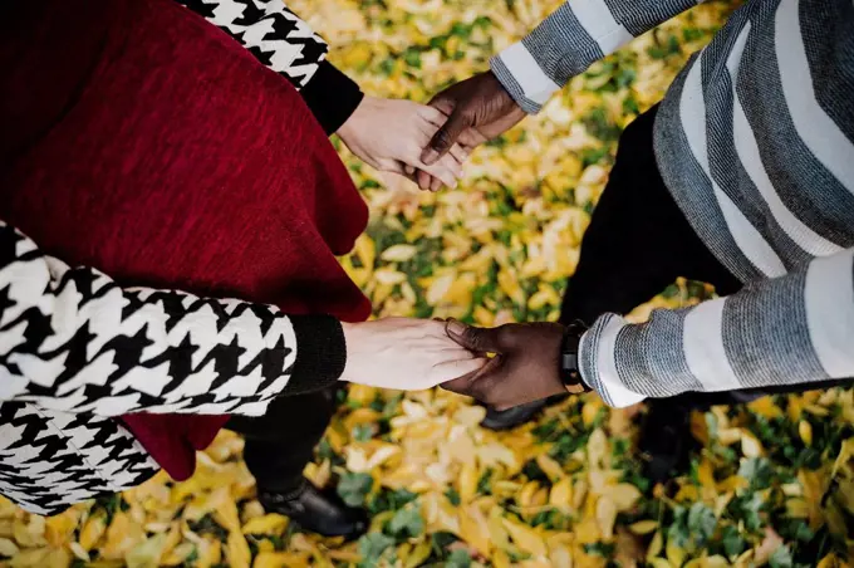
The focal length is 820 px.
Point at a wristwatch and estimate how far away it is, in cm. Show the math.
Location: (572, 360)
Edges: (572, 323), (572, 393)
Span in pixels = 393 - 323 = 70 px
Real span ~ 7.1 cm
Distance from the camera = focal length * real span / span in pixels = 820 * 7.1 / 70 = 83.2 cm
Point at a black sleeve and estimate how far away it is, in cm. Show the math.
Location: (332, 97)
Edges: (324, 60), (337, 130)
Span in pixels = sqrt((337 - 324)**2 + (130 - 60)**2) = 71 px
Real span ~ 8.2 cm
Distance from the camera = focal length * real span / span in pixels = 820 * 8.2 / 71 = 94.7 cm
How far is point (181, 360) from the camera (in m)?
0.687
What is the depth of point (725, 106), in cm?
81.1
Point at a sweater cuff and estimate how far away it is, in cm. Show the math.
Location: (604, 362)
Edges: (597, 321), (616, 407)
Span in pixels = sqrt((616 - 597)**2 + (407 - 321)**2) = 88 px
Real span ~ 8.6 cm
Distance from the camera = focal length * real span / span in pixels = 820 * 8.6 / 88 = 80.1 cm
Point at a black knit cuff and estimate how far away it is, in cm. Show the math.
Location: (317, 353)
Edges: (308, 391), (324, 316)
Span in pixels = sqrt((324 - 308)**2 + (391 - 316)**2) = 77 px
Real span ~ 7.4 cm
Distance from the camera = focal length * real span / span in pixels = 820 * 7.4 / 77 = 78.8 cm
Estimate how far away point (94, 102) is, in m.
0.669
